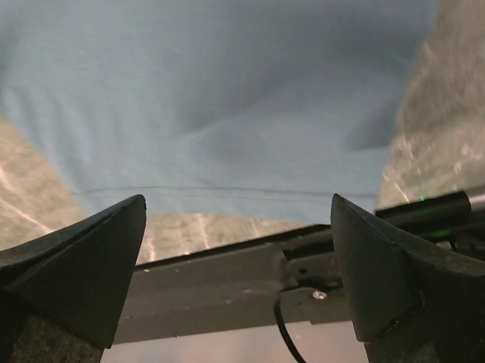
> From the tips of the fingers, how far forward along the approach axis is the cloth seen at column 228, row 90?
Depth-wise, along the approach, the cloth seen at column 228, row 90 lies in front of the fingers by 1.7 inches.
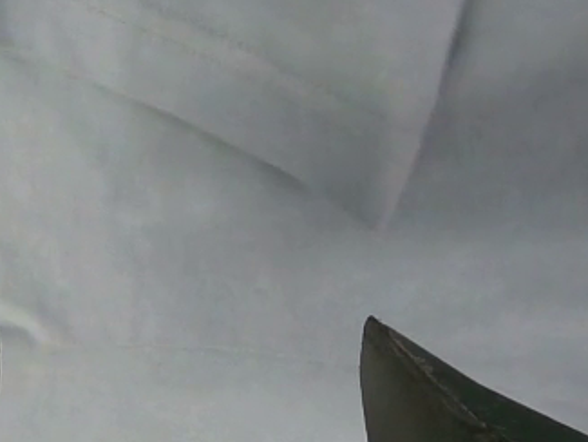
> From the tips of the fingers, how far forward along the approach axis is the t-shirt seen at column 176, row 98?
Depth-wise, along the approach, the t-shirt seen at column 176, row 98 lies in front of the fingers by 2.8 inches.
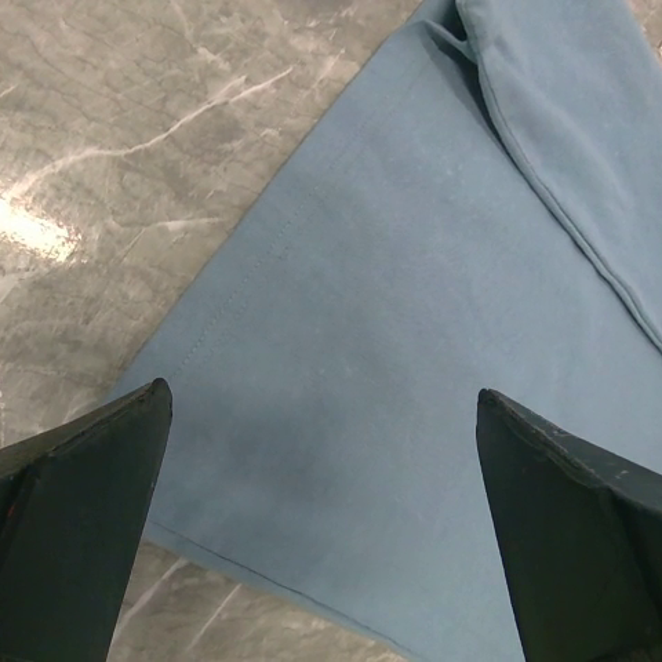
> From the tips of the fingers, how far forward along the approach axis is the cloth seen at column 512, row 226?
Depth-wise, along the approach, the cloth seen at column 512, row 226 lies in front of the fingers by 6.1 inches.
